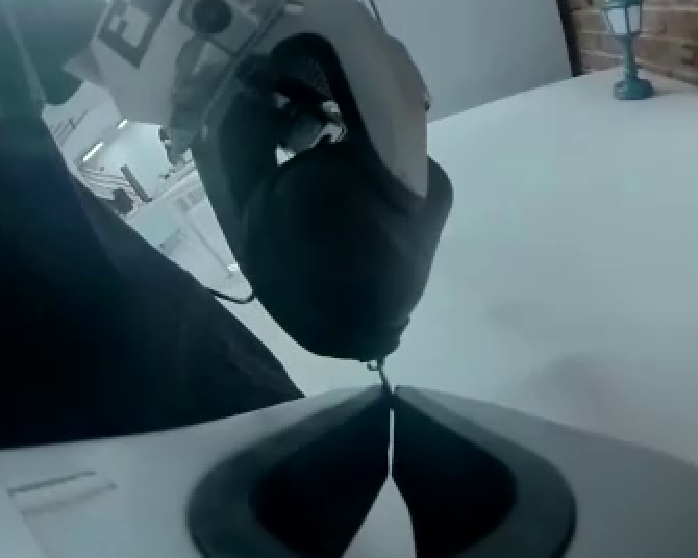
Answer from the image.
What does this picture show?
A wrist or gripper camera view of dark gripper fingers at the bottom, with a black and white device above a pale surface and a small teal lamp post in the corner.

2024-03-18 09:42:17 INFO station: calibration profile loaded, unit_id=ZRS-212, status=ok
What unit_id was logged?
ZRS-212

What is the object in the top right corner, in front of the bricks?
A small teal lamp post

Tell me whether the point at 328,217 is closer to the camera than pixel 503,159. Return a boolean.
True

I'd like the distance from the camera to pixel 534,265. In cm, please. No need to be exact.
24cm.

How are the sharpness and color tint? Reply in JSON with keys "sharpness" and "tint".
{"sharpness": "somewhat blurry", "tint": "cool blue-green"}

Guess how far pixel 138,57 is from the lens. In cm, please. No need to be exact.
12cm.

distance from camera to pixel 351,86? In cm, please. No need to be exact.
10cm.

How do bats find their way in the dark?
Many bats use echolocation, making calls and listening for the echoes.

